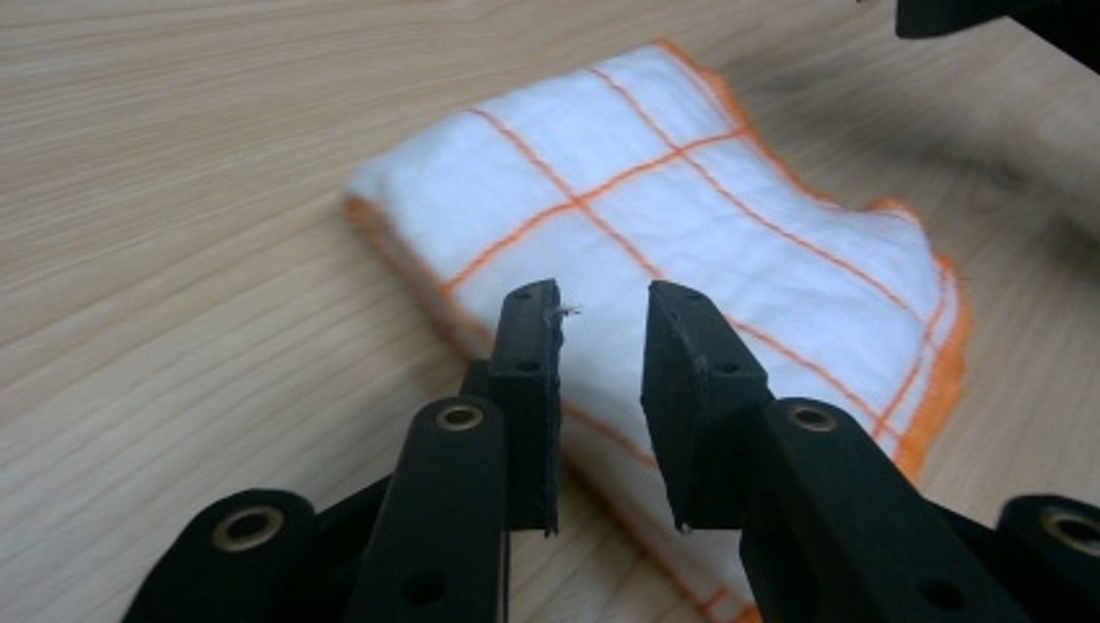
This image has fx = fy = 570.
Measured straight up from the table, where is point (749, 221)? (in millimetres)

19 mm

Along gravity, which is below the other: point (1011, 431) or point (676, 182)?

point (1011, 431)

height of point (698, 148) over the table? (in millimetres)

20 mm

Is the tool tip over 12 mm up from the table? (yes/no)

yes

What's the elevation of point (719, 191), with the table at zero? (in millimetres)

19 mm

